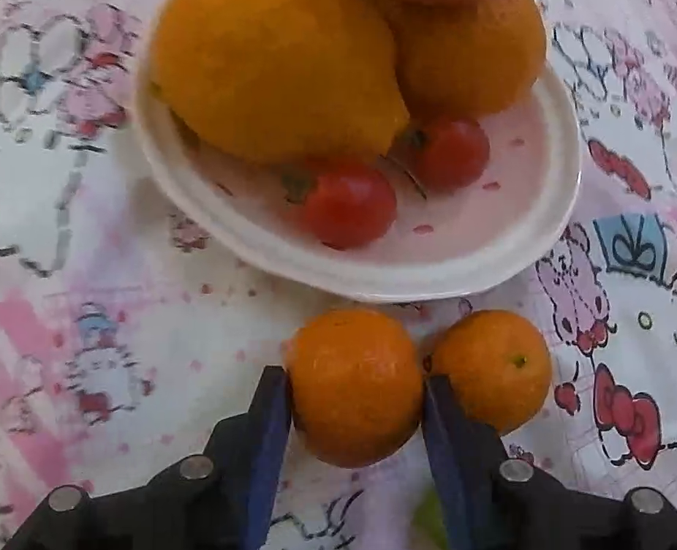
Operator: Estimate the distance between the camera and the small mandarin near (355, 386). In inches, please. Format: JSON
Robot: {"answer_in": 4.2}
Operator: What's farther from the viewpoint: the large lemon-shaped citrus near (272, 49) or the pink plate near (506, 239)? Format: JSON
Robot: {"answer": "pink plate"}
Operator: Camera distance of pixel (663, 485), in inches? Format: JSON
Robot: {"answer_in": 6.4}
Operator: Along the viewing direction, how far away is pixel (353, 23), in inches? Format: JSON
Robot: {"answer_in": 4.8}
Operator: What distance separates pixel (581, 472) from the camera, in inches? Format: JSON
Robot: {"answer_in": 6.3}
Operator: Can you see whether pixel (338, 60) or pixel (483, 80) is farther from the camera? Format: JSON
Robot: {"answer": "pixel (483, 80)"}
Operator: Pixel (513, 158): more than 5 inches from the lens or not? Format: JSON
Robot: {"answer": true}
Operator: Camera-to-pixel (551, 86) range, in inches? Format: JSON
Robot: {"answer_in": 7.7}
